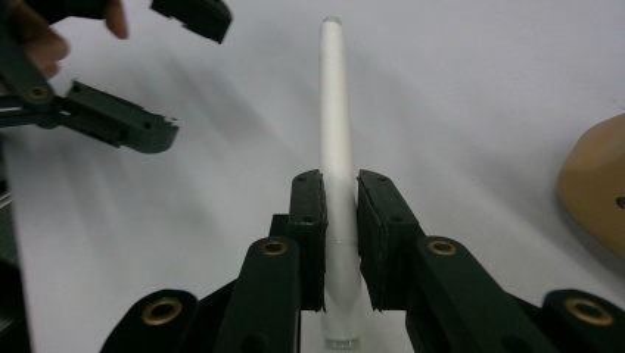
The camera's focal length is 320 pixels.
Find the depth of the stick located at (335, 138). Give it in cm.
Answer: 10.2 centimeters or so.
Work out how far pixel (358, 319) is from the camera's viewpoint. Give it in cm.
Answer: Around 7.9 centimeters.
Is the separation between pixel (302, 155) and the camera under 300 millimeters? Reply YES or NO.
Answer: YES.
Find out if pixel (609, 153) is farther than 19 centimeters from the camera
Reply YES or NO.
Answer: NO.
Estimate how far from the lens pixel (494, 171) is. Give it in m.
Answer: Looks like 0.169 meters.
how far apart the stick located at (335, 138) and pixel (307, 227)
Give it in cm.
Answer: approx 3.9 centimeters
